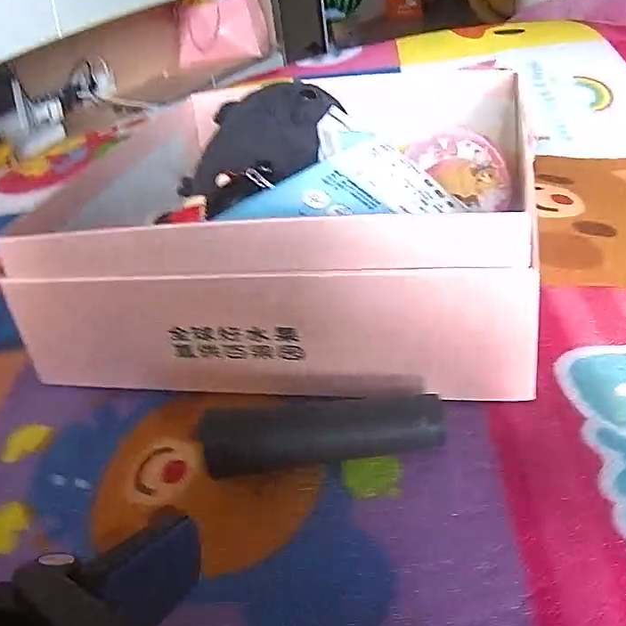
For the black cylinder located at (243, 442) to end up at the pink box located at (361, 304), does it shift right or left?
right
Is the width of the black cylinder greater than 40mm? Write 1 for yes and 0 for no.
0
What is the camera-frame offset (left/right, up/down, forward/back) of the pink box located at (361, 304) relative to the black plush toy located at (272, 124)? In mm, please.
right 46mm, then down 87mm, then back 74mm
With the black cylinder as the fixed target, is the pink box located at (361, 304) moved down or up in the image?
down
